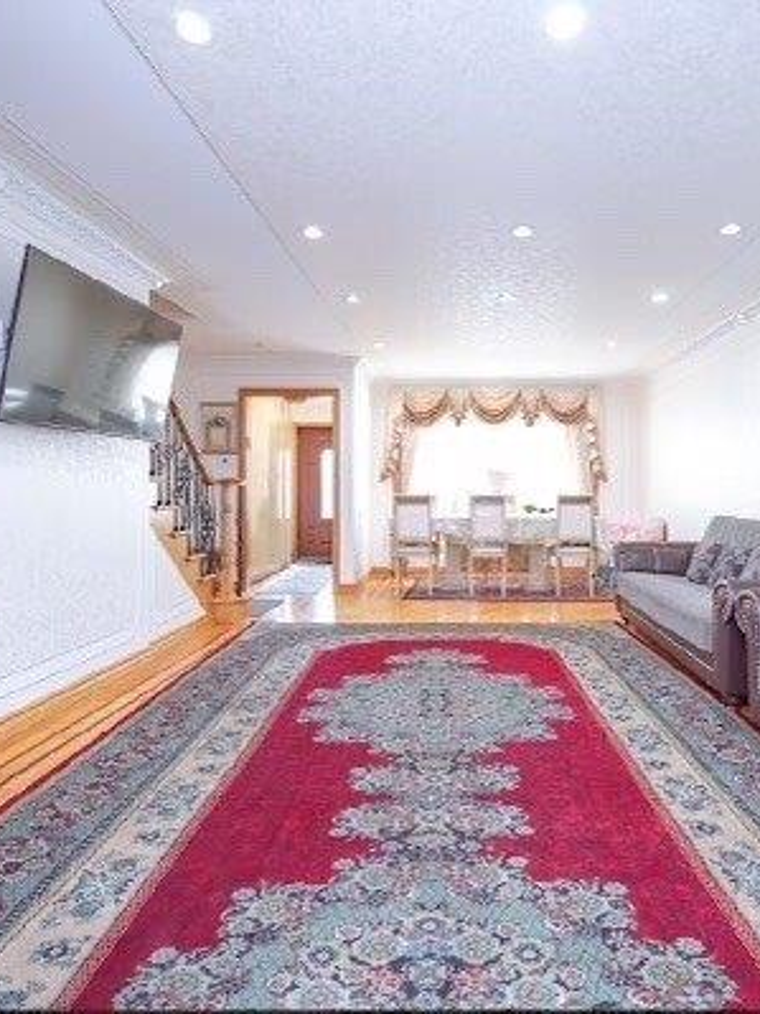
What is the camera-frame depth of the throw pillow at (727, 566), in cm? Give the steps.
Opposite edges: (705, 584), (754, 548)
Physical span across the view ≈ 43.3 cm
Span in pixels = √((754 − 705)² + (584 − 548)²) = 61 px
Focal length ≈ 720 px
Depth = focal length × physical span ÷ span in pixels = 720 × 43.3 ÷ 61 = 511.1 cm
